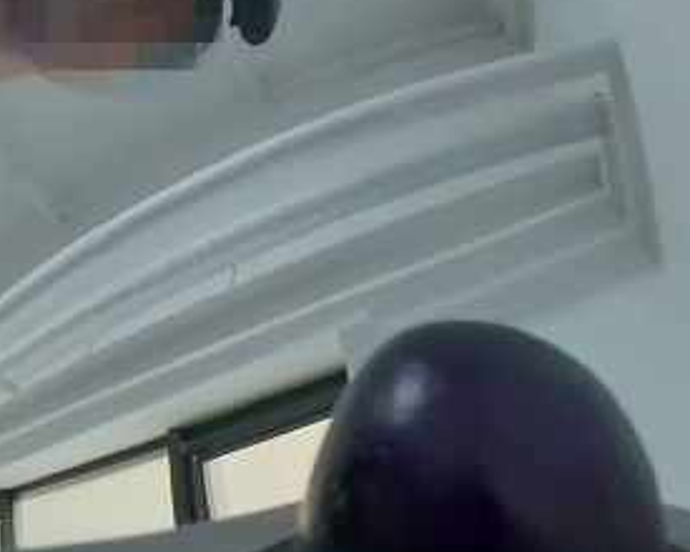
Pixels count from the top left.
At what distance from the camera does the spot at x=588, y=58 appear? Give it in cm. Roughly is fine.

80 cm

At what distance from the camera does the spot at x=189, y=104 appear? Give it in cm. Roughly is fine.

203 cm

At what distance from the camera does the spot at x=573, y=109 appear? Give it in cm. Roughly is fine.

96 cm

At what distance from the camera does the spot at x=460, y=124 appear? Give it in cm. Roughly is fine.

104 cm

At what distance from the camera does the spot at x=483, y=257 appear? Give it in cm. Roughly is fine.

121 cm

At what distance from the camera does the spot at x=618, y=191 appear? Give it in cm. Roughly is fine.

103 cm

